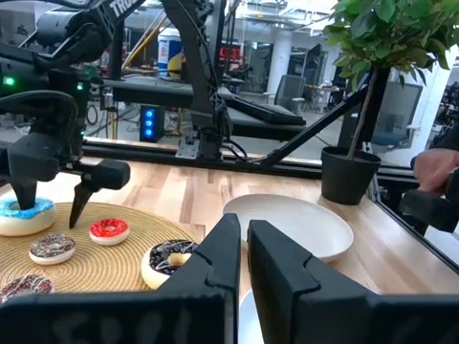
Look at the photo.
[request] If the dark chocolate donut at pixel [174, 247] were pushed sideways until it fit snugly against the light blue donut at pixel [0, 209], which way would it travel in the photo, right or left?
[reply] left
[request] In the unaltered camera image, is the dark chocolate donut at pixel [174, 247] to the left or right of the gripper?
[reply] left
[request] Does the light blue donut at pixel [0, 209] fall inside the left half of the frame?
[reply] yes
